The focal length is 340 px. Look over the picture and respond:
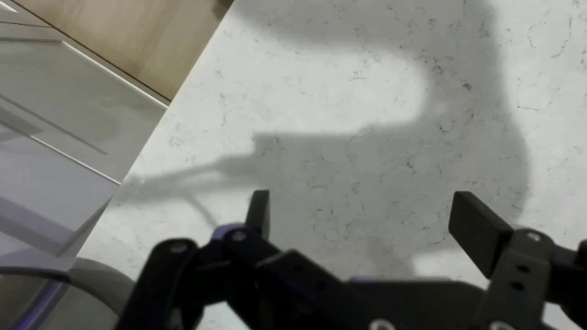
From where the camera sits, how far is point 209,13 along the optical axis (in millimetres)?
1094

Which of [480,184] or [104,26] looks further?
[104,26]

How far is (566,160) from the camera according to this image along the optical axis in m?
0.300

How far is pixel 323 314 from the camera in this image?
7.5cm

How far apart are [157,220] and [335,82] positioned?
0.595 feet

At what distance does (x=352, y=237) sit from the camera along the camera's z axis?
0.300m

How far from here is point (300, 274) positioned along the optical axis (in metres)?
0.088

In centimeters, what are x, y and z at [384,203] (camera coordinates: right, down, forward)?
(7.7, 3.3, 29.3)

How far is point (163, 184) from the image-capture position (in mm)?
267

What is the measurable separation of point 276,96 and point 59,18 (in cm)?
115.2

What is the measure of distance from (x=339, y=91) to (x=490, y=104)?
0.127m

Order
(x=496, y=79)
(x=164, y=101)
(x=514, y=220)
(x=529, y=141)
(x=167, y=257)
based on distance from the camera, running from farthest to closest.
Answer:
1. (x=164, y=101)
2. (x=514, y=220)
3. (x=529, y=141)
4. (x=496, y=79)
5. (x=167, y=257)

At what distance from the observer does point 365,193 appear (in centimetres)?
28.8

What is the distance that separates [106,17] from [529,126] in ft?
3.929

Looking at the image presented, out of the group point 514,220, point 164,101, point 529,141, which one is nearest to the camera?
point 529,141

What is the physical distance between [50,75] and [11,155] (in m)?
0.358

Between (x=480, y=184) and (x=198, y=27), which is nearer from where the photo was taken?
(x=480, y=184)

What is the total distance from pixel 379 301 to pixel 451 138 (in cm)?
23.4

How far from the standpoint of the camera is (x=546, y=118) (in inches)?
11.22

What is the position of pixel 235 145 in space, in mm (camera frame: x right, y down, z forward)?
(-48, -16, 263)

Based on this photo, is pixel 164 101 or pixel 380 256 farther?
pixel 164 101

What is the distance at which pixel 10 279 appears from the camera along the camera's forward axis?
0.225 m

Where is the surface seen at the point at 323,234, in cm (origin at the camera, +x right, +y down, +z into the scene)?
(2.3, 6.1, 29.6)
